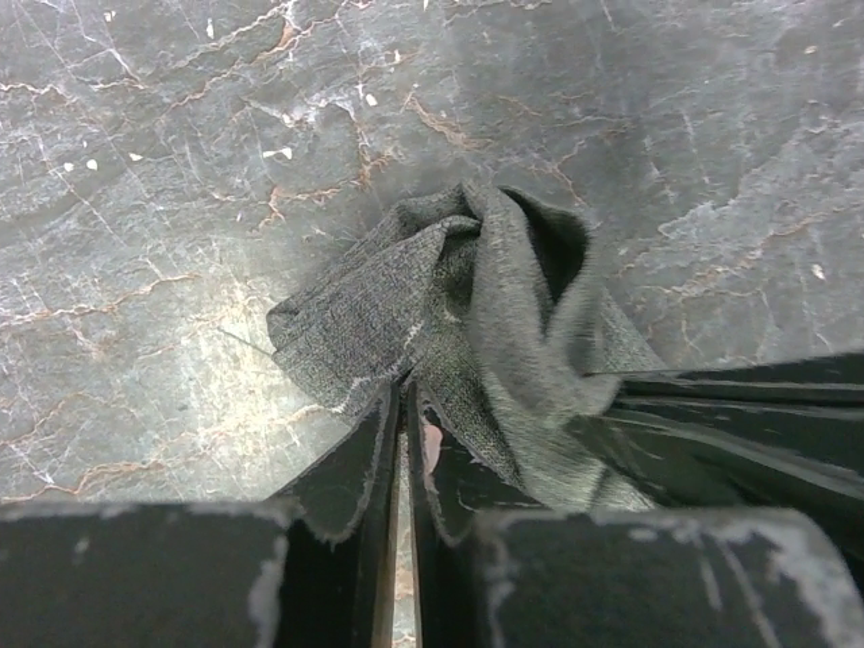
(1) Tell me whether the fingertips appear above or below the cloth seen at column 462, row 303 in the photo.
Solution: below
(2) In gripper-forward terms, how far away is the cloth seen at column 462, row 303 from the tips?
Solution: 2.1 centimetres
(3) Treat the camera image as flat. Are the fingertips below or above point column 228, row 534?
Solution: above
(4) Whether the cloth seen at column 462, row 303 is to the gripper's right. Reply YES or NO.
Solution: YES
